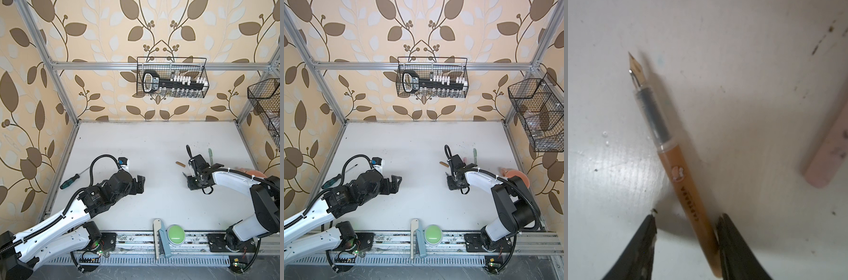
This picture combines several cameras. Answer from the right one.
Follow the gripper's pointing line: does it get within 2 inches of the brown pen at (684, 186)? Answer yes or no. Yes.
